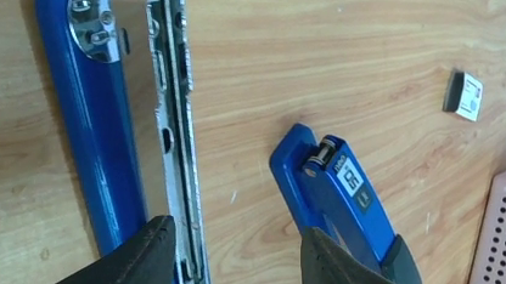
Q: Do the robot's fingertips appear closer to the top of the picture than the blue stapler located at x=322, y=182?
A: no
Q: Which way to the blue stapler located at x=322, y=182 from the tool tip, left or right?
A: right
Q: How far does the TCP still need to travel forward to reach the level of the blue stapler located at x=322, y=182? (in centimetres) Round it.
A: 7
